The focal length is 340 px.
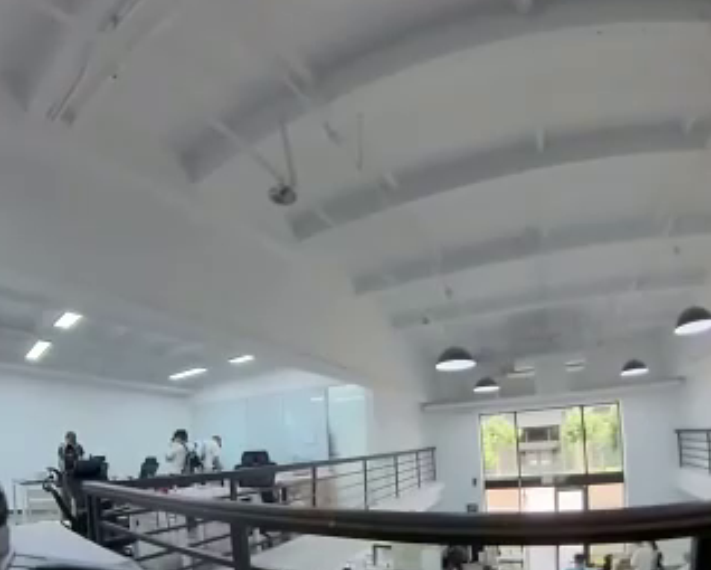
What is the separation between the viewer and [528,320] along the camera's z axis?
19.142 ft

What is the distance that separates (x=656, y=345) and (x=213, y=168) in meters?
7.681

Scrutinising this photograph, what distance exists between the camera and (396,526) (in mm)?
701

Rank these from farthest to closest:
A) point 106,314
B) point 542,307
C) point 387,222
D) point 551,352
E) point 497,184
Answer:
point 551,352 > point 542,307 > point 387,222 > point 497,184 > point 106,314

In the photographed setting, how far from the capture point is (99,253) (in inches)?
89.14

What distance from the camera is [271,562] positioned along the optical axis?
2.484 meters

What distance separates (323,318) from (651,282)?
5.067 metres

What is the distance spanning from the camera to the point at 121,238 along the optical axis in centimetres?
245.8

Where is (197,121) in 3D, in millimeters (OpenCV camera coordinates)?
(-1273, -1399, 2781)

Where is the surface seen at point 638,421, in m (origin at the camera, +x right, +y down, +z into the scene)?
(5.499, 2.220, 4.914)

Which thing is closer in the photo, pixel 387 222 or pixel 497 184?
pixel 497 184

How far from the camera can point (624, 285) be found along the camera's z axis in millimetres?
4577

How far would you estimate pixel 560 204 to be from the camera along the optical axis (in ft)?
12.482

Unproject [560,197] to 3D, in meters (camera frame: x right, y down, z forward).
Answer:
(2.297, -1.136, 3.696)

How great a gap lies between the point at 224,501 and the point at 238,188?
3.091 metres

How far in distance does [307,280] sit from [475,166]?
94.70 inches

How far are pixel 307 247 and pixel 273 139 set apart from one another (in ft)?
5.758

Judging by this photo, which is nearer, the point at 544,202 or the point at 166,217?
the point at 166,217

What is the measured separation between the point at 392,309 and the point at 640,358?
5019 mm

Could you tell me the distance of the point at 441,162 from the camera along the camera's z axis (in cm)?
350.2

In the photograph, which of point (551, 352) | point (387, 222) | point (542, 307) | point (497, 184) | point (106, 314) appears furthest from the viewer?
point (551, 352)

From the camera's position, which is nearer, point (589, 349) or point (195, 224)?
point (195, 224)

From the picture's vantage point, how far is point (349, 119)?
301.8 centimetres
